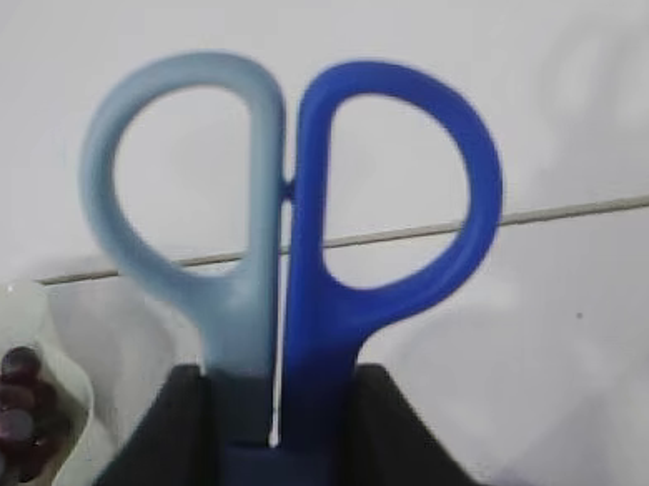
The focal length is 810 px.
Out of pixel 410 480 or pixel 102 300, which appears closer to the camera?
pixel 410 480

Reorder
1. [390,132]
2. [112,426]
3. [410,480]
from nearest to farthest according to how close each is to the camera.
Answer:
1. [410,480]
2. [390,132]
3. [112,426]

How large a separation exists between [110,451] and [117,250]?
29.8 centimetres

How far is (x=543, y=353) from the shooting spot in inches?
11.03

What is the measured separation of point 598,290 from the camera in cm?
27.6

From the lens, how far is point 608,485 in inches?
10.03

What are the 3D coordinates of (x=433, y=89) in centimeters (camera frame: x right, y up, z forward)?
(1.3, 1.9, 10.1)

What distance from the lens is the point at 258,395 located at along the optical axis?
0.363ft

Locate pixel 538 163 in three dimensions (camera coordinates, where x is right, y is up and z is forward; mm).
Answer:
(79, 29, 306)

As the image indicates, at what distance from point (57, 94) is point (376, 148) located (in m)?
0.284

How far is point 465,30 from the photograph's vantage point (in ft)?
1.144

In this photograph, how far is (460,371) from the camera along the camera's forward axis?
29.6 centimetres

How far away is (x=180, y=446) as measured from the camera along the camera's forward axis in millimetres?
92

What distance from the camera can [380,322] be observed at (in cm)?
10.8

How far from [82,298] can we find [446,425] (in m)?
0.237

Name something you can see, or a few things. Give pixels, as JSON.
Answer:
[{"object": "blue scissors", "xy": [287, 250]}]

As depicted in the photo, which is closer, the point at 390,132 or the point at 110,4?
the point at 390,132

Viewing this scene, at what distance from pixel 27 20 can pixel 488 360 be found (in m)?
0.479
